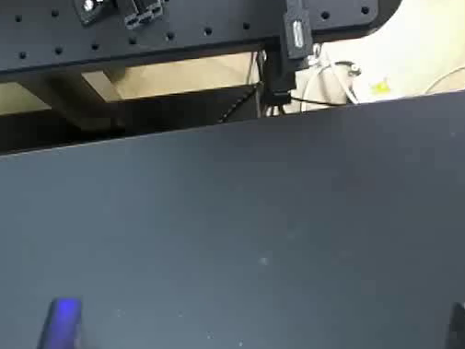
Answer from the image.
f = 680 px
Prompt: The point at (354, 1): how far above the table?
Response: About 0.0 cm.

